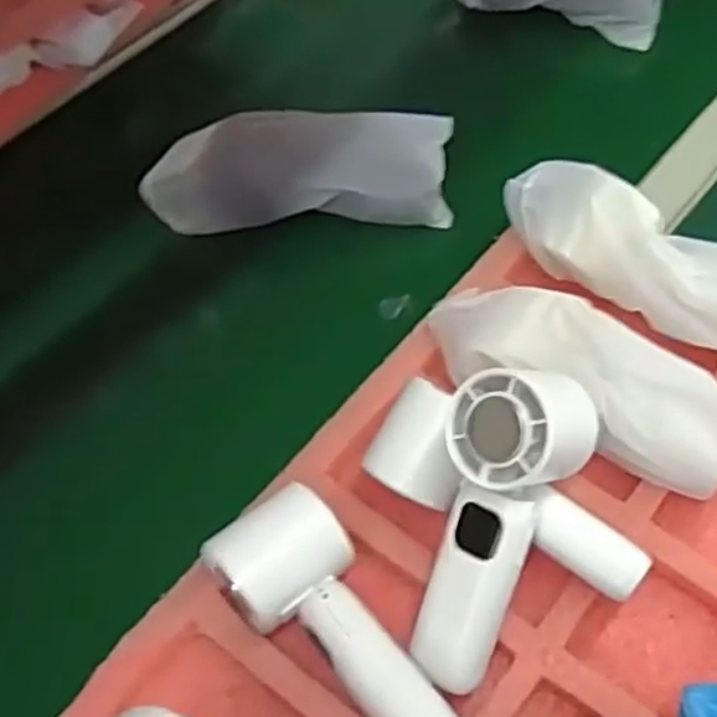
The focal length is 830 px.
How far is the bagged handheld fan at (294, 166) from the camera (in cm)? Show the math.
Opposite edges: (141, 178), (445, 168)
Physical size: about 20.7 cm
Size in pixels = sqrt((445 - 141)^2 + (178 - 168)^2) = 304 px
Depth = focal length * physical size / size in pixels = 830 * 20.7 / 304 = 56.5 cm
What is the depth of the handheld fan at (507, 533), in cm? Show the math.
Opposite edges: (462, 384), (481, 680)
Physical size: about 13.9 cm
Size in pixels = sqrt((481 - 462)^2 + (680 - 384)^2) = 297 px
Depth = focal length * physical size / size in pixels = 830 * 13.9 / 297 = 38.8 cm
